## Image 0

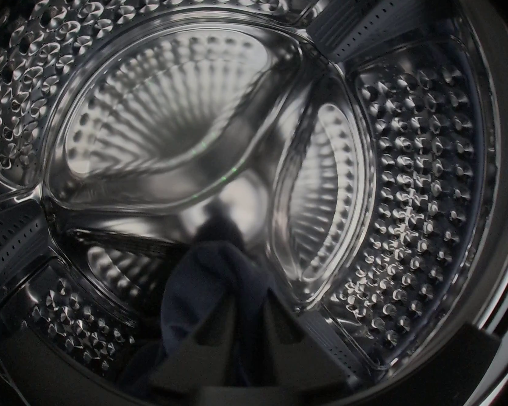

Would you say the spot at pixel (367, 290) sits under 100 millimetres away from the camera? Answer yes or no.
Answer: No
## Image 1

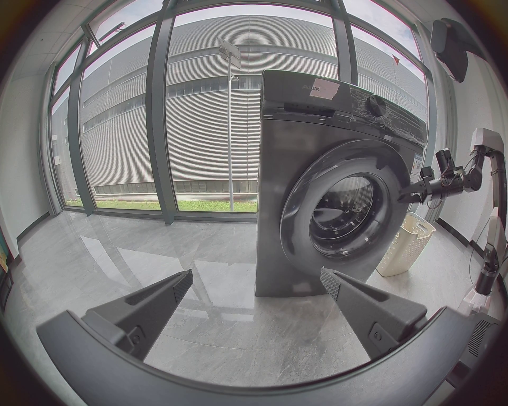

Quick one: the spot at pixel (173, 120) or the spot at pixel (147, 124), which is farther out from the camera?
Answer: The spot at pixel (173, 120)
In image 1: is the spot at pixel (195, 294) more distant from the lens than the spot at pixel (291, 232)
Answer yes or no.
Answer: Yes
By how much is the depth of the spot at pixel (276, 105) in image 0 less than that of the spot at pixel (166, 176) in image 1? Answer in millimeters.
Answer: 875 millimetres
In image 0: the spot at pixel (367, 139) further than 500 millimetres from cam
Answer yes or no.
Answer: No
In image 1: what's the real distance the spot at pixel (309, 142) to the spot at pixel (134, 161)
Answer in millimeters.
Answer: Approximately 1490 millimetres
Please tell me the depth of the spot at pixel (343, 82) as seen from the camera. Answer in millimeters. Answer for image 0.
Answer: Approximately 180 millimetres
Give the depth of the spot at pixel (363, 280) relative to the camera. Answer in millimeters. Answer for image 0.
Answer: Approximately 230 millimetres
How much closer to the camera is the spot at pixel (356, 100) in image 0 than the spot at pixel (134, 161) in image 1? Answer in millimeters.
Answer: 835 millimetres
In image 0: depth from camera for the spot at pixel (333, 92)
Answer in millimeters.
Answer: Approximately 187 millimetres
